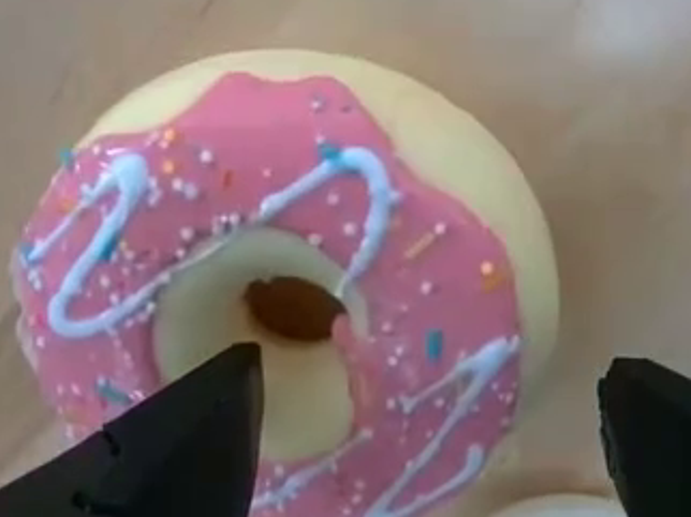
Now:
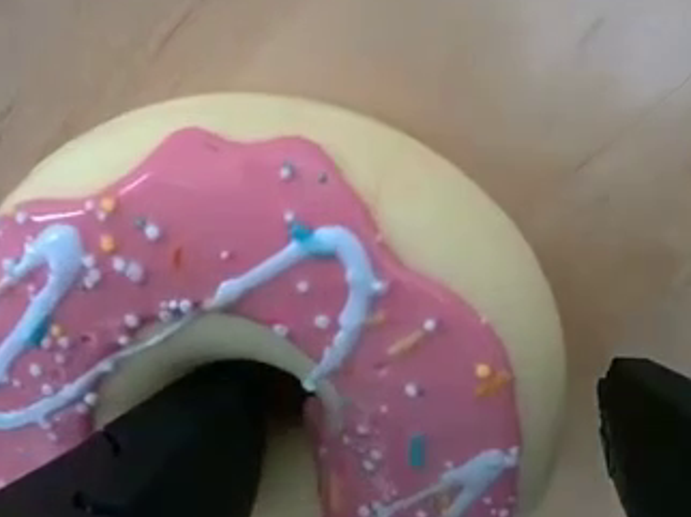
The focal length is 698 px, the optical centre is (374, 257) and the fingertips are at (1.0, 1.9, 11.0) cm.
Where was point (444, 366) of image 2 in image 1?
[454, 265]
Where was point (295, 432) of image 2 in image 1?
[326, 340]
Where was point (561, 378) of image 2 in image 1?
[553, 289]
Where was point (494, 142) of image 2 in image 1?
[496, 92]
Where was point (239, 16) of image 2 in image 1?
out of view
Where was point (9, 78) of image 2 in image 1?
[72, 38]
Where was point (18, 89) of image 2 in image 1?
[78, 46]
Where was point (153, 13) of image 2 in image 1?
out of view
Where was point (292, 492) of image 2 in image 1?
[327, 391]
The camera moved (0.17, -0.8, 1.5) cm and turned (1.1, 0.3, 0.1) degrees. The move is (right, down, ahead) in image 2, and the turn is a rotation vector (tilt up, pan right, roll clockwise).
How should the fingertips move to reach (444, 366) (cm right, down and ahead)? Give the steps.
In image 1: (454, 265)
Lens distortion: small
With the camera's turn undone = (454, 265) rotated by (-1.1, -0.3, -0.1) degrees = (450, 278)
Parallax in y = 278 - 366 = -88 px
Pixels from centre = 278 - 257 = 21 px
Depth = (focal length * move down - pixels from centre * move ahead) / parallax = (698 * (-0.8) - 21 * 1.5) / (-88) = (-558.4 - 31.5) / (-88) = -589.9 / (-88) = 6.7 cm
Right of the camera = (x - centre x) * depth / focal length = (444 - 374) * 6.7 / 698 = 0.7 cm
Down from the camera = (y - centre y) * depth / focal length = (366 - 257) * 6.7 / 698 = 1.0 cm
From the fingertips = (right, down, depth) - fingertips = (0.7, 1.0, 6.7) - (1.0, 1.9, 11.0) = (-0.3, -0.9, -4.3) cm
Between the fingers? no
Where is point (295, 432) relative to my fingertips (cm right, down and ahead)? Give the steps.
In image 1: (326, 340)
Lens distortion: small
With the camera's turn undone = (326, 340) rotated by (-1.1, -0.3, -0.1) degrees = (322, 354)
Parallax in y = 354 - 432 = -78 px
Pixels from centre = 354 - 257 = 97 px
Depth = (focal length * move down - pixels from centre * move ahead) / parallax = (698 * (-0.8) - 97 * 1.5) / (-78) = (-558.4 - 145.5) / (-78) = -703.9 / (-78) = 9.0 cm
Right of the camera = (x - centre x) * depth / focal length = (295 - 374) * 9.0 / 698 = -1.0 cm
Down from the camera = (y - centre y) * depth / focal length = (432 - 257) * 9.0 / 698 = 2.3 cm
From the fingertips = (right, down, depth) - fingertips = (-1.0, 2.3, 9.0) - (1.0, 1.9, 11.0) = (-2.0, 0.4, -2.0) cm
Between the fingers? maybe
